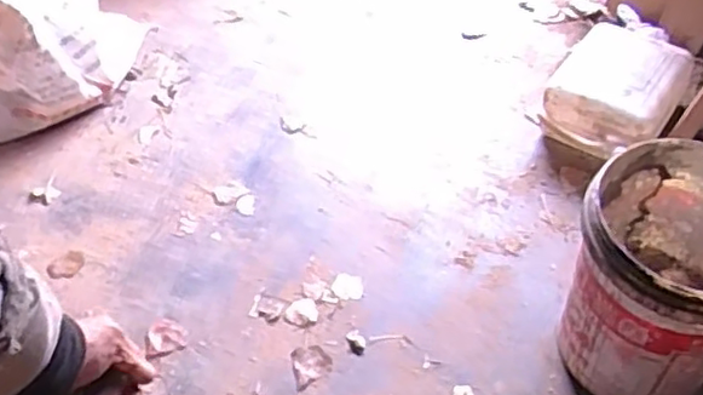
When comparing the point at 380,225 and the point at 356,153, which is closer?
the point at 380,225

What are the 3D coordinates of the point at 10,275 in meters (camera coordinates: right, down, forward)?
(-0.192, 0.044, 0.445)

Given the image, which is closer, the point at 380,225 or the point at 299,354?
the point at 299,354

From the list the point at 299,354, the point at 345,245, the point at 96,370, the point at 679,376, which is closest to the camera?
the point at 96,370

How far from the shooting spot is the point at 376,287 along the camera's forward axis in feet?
4.84

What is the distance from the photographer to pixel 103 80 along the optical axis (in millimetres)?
1826

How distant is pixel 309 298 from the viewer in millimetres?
1460

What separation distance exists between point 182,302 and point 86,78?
65.5 centimetres

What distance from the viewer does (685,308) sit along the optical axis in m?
1.04

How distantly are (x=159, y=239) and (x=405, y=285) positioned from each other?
0.50 metres

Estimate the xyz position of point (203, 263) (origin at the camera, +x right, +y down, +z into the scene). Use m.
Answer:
(-0.290, 0.130, 1.540)

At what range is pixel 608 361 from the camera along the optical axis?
125.3cm

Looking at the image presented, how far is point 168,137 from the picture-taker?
1.82 meters

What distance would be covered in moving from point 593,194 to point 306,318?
574mm

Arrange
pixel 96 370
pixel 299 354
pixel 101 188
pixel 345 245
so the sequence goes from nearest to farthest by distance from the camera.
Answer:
1. pixel 96 370
2. pixel 299 354
3. pixel 345 245
4. pixel 101 188

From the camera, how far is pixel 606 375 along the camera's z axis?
1.28 metres

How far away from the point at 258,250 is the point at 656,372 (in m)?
0.77

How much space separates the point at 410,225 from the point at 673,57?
71.7 cm

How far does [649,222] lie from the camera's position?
4.486 feet

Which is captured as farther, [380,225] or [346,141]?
[346,141]

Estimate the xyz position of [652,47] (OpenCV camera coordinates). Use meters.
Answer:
(0.703, -0.349, 1.766)

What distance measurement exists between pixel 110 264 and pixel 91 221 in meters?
0.13

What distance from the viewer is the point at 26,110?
172.8 centimetres
